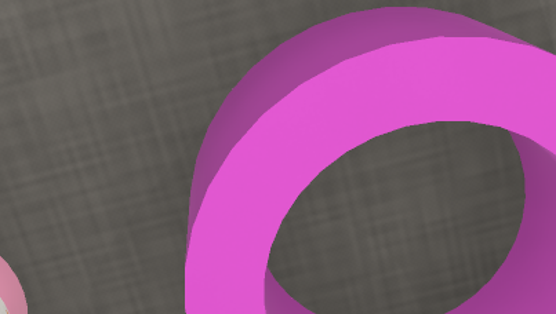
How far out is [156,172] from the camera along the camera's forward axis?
8.36 inches

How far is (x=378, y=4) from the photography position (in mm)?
203

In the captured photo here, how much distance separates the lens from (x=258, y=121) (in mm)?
160

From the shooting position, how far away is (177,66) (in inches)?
8.03

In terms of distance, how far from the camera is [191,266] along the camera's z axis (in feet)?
0.554

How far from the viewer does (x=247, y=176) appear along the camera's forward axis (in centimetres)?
16.4
